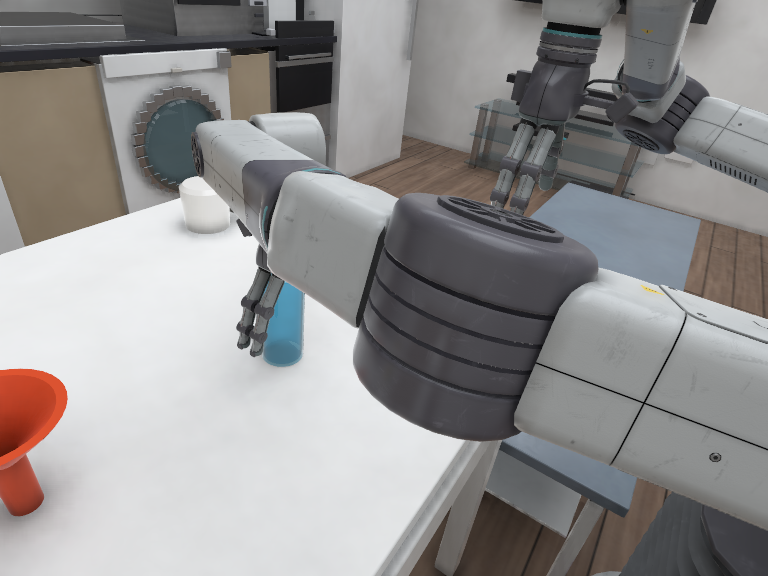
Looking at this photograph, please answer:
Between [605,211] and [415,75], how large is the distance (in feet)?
8.719

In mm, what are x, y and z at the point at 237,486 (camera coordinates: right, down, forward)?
(-160, 217, 527)

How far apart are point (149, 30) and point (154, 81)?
0.456 metres

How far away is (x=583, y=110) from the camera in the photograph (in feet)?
11.869

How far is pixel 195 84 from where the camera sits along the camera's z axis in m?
2.216

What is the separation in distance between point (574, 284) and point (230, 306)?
685 mm

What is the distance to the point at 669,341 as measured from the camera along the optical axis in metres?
0.189

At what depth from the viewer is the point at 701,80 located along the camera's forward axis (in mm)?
3159

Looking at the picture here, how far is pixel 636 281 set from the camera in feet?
0.769

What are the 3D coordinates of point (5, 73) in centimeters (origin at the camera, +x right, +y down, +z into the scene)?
(-128.5, -72.8, 164.1)

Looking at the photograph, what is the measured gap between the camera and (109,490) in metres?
0.509

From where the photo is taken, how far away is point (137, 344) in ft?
2.294

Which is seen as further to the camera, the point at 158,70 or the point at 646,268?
the point at 158,70

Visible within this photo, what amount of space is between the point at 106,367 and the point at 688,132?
0.889 m

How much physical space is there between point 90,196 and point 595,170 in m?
3.384

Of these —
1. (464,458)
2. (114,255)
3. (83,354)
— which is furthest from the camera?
(114,255)

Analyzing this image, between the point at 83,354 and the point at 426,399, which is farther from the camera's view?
the point at 83,354

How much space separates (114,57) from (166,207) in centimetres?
119.7

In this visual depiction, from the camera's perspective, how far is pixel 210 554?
0.465m

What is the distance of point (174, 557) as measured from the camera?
1.506 feet

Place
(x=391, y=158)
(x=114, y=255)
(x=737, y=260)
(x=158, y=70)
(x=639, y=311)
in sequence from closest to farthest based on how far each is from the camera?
1. (x=639, y=311)
2. (x=114, y=255)
3. (x=158, y=70)
4. (x=737, y=260)
5. (x=391, y=158)

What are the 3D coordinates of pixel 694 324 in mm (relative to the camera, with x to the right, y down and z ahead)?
(122, 14, 190)
